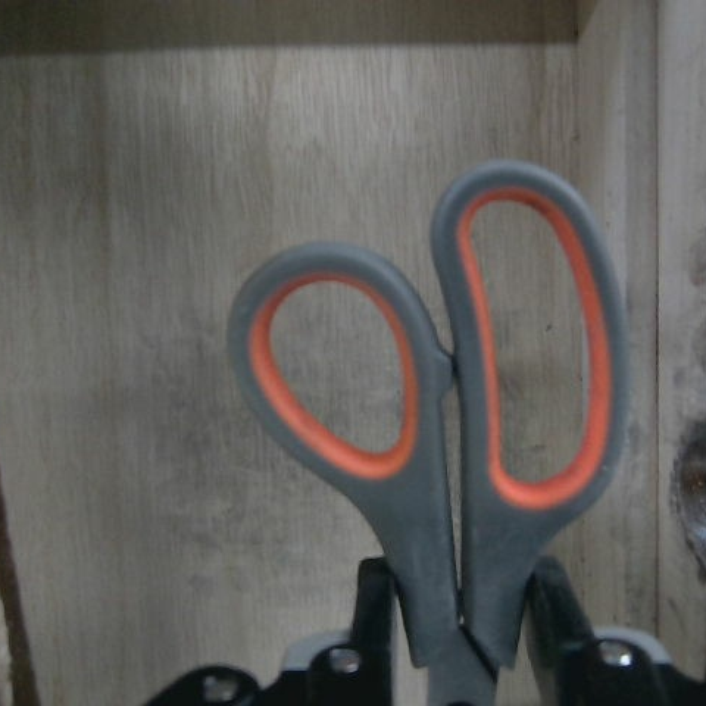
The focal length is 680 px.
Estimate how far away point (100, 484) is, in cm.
22.1
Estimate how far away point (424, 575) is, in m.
0.14
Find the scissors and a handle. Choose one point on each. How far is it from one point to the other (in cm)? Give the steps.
Scissors: at (462, 633), depth ≈ 14.6 cm
Handle: at (512, 515), depth ≈ 14.1 cm
Difference in the image plane ≈ 2.8 cm
Depth difference = 14.6 - 14.1 = 0.5 cm
Total distance = √(difference in the image plane² + depth difference²) = √(2.8² + 0.5²) = 2.8 cm
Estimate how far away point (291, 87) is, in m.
0.21
